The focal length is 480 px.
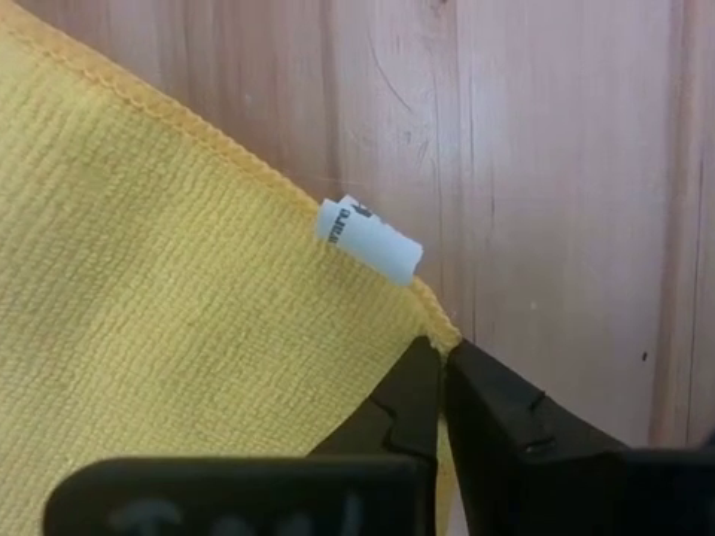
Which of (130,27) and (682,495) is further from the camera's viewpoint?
(130,27)

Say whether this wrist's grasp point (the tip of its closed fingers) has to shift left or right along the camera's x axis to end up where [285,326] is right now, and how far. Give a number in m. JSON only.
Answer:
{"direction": "left", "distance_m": 0.033}

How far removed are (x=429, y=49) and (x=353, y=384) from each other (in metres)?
0.074

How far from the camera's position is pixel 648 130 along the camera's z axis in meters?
0.107

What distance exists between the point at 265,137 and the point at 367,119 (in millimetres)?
22

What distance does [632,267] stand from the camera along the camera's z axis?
0.111 meters

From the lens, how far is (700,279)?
113 millimetres

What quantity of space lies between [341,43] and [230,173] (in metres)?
0.036

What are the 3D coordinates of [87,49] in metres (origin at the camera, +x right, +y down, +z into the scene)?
(-0.051, -0.041, 0.095)

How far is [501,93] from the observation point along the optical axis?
0.104 m

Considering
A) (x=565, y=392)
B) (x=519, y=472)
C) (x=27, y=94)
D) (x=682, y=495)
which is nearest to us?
(x=682, y=495)

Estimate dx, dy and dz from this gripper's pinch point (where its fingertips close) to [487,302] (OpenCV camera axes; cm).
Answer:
(1.2, -1.1, 0.3)

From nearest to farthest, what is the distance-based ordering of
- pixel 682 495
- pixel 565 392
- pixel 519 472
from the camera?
pixel 682 495, pixel 519 472, pixel 565 392

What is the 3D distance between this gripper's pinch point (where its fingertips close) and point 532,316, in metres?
0.025

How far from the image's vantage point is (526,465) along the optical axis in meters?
0.056

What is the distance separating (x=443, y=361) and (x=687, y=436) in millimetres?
78

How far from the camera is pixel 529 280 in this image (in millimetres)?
111

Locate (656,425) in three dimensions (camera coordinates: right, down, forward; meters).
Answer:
(0.076, 0.040, 0.117)

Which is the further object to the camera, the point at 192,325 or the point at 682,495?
the point at 192,325

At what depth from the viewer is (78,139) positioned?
95mm

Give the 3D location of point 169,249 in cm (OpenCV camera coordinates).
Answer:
(-3.8, -0.4, 10.1)

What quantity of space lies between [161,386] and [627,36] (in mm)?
127

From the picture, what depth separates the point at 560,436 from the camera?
0.199 feet

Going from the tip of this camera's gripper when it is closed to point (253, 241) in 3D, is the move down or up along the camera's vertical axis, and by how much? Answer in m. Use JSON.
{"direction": "up", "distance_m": 0.024}

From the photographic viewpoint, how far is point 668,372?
0.116m

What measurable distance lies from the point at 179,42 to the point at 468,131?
0.204ft
